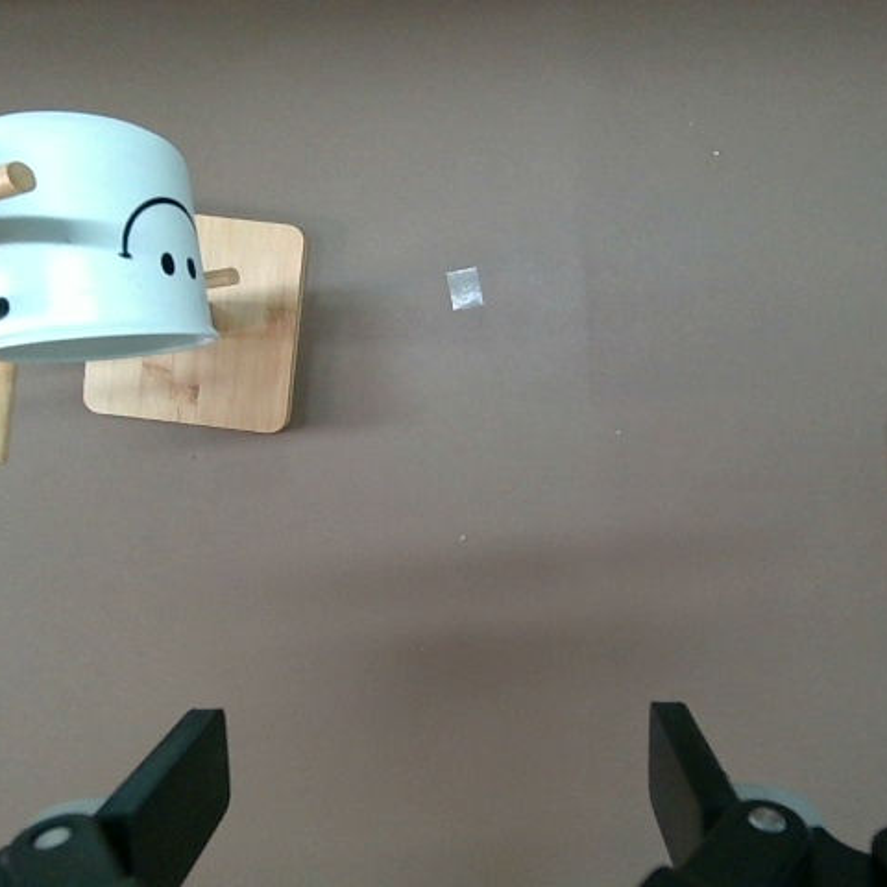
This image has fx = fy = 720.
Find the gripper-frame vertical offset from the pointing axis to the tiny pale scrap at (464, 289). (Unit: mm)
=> 152 up
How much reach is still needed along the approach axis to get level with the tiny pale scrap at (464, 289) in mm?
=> 400
